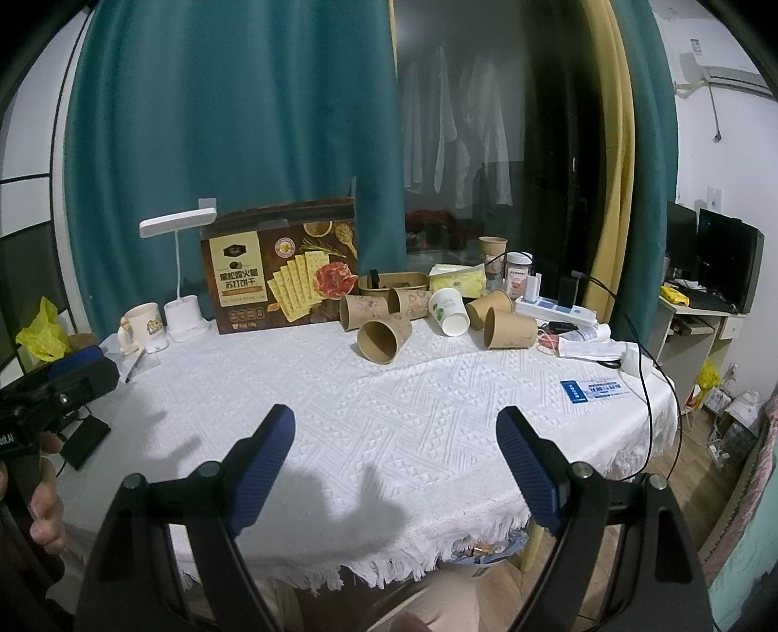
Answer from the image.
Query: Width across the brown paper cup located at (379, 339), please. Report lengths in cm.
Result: 7.7 cm
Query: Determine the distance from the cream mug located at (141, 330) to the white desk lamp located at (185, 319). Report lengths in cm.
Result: 11.8 cm
